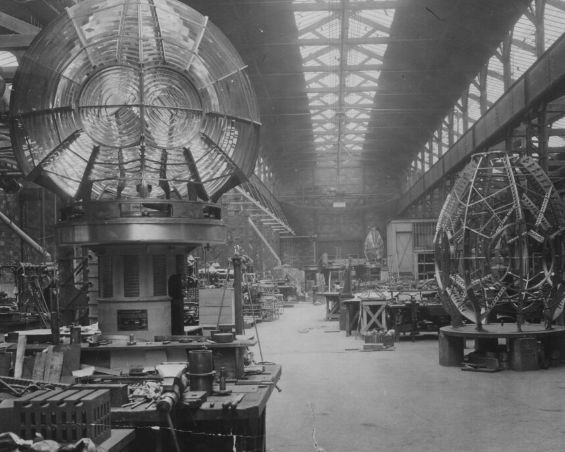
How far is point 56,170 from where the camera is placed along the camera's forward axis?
4540 mm

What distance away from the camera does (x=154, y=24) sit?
4317mm

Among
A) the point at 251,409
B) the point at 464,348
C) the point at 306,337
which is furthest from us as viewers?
the point at 306,337

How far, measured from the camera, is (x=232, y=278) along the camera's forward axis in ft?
37.2

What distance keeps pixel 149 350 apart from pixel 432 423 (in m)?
3.17

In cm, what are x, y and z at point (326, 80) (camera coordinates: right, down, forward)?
(61, -200, 862)

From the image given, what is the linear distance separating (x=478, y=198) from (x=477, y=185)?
357 centimetres

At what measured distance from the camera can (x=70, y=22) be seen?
4.32 m

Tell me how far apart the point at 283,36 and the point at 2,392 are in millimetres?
4869

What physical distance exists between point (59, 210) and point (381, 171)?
29.4 meters

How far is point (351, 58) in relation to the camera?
8311 millimetres

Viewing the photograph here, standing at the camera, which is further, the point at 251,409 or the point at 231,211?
the point at 231,211

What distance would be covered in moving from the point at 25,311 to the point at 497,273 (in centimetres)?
984

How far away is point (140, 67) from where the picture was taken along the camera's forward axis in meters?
4.23

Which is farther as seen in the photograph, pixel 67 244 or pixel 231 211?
pixel 231 211

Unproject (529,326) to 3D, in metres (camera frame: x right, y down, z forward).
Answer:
(3.98, 1.62, 10.08)

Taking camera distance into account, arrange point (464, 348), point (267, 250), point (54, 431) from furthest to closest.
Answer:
point (267, 250), point (464, 348), point (54, 431)

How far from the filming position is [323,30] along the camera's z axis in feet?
24.6

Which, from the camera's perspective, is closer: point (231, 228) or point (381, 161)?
point (231, 228)

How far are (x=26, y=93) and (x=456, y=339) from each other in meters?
7.40

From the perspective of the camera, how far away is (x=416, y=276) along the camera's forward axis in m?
20.5

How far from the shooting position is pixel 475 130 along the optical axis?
15106mm

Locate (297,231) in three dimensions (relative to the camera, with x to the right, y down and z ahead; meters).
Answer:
(0.86, 0.31, 35.19)
